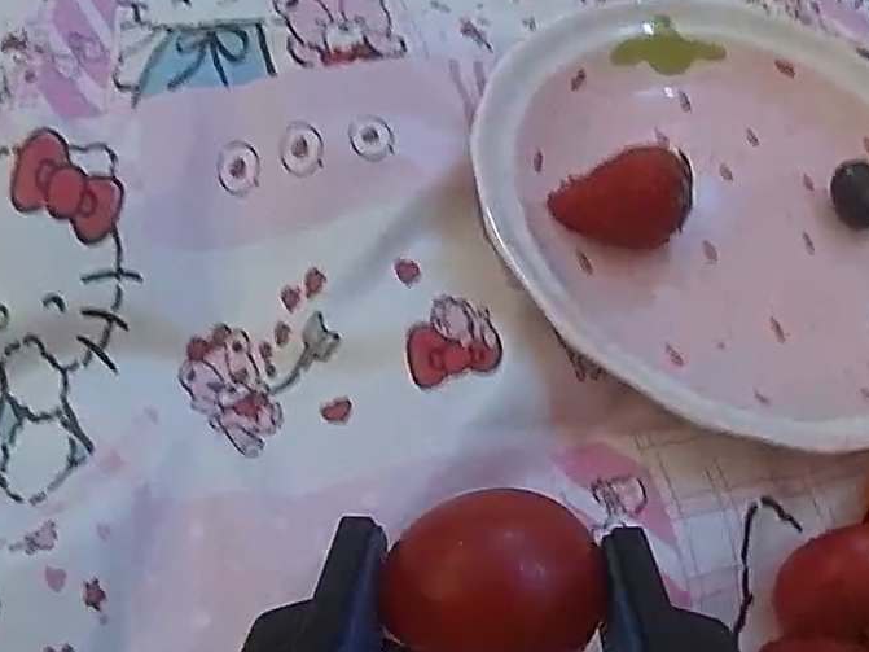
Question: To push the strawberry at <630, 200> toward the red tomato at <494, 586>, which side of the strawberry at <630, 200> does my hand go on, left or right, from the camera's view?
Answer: Right.

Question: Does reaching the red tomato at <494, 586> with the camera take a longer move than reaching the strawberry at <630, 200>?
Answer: No.

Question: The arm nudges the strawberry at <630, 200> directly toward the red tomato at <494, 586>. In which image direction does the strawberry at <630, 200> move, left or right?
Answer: Left.

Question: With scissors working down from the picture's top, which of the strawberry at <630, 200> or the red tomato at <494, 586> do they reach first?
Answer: The strawberry.

